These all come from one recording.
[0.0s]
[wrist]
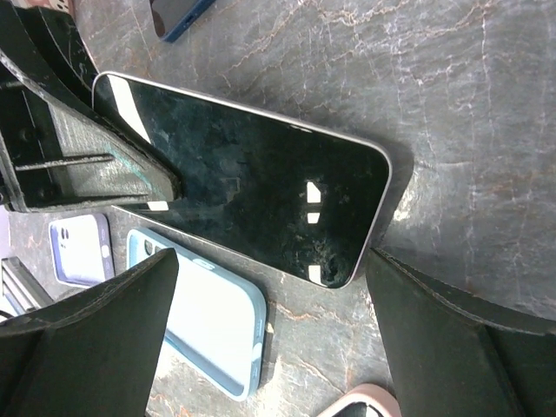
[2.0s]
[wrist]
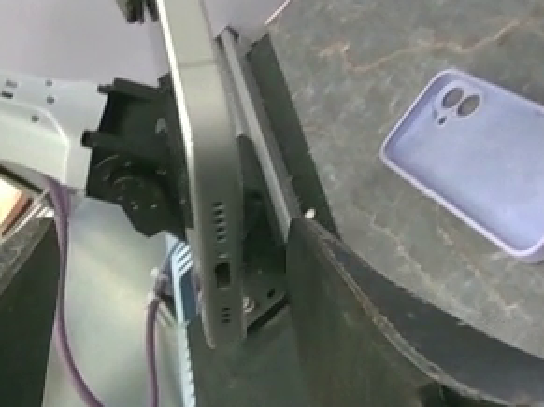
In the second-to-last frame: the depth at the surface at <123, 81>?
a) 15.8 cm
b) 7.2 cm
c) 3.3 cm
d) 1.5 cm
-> a)
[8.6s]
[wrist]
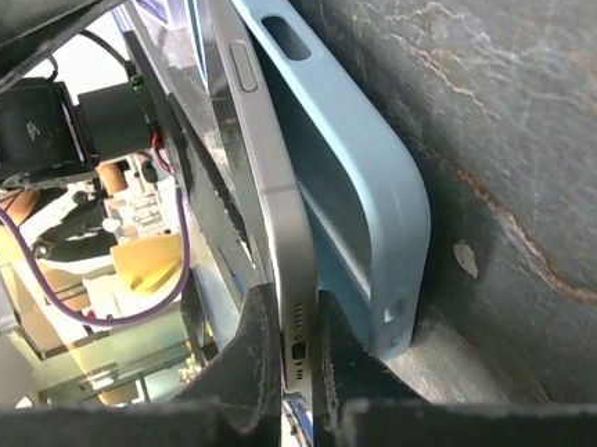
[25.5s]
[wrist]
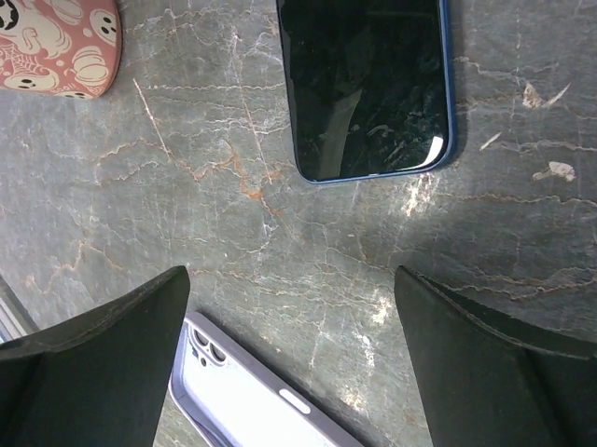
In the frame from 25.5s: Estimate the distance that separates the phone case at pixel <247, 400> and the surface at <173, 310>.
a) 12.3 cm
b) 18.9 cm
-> a)
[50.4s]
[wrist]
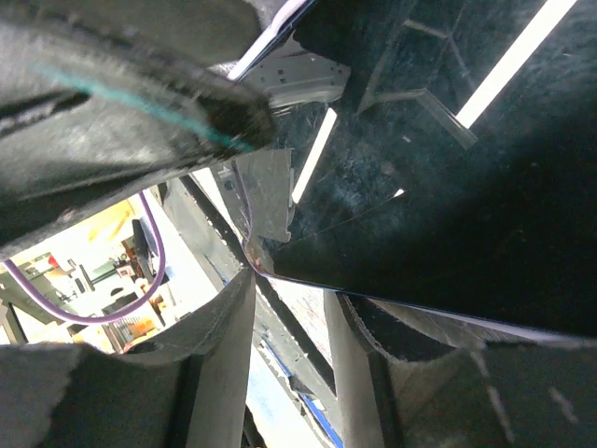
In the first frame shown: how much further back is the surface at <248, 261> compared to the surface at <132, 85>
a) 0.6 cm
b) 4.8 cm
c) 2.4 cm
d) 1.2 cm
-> b)
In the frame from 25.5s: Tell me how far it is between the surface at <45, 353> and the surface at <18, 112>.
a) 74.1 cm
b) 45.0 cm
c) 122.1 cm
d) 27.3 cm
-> b)
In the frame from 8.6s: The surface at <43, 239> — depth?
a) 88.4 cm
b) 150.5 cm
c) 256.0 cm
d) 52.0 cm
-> b)
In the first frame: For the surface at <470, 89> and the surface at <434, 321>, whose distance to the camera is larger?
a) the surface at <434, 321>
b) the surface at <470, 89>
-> b)
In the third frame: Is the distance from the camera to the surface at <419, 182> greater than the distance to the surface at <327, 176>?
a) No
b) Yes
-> a)
